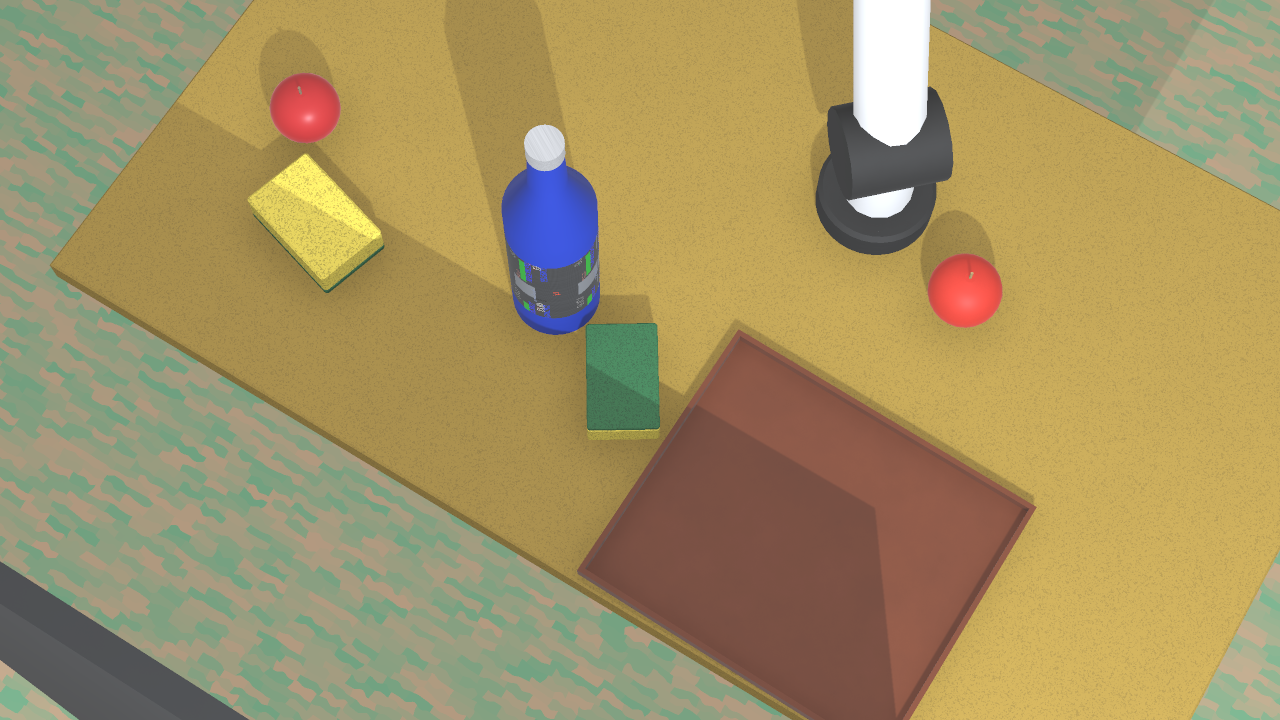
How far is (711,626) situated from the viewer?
5.740 feet

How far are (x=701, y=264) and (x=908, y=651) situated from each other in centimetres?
38.2

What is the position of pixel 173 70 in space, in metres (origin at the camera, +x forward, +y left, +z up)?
(2.930, 0.643, 0.399)

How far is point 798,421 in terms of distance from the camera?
5.941 feet

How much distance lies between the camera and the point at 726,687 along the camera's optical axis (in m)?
2.643

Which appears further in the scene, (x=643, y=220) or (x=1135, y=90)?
(x=1135, y=90)

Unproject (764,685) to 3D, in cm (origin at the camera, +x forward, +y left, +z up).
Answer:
(172.4, -10.1, -26.4)

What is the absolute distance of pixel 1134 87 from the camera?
9.620 ft

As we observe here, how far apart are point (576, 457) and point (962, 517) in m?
0.328

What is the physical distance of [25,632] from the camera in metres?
1.355

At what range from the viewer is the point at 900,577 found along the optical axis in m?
1.765

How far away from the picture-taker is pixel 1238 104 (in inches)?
115.14

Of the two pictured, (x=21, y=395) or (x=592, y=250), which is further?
(x=21, y=395)

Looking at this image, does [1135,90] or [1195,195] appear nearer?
[1195,195]

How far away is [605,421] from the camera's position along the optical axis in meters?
1.778

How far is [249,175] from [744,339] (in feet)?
1.524

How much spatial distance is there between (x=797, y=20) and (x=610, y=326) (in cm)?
35.7
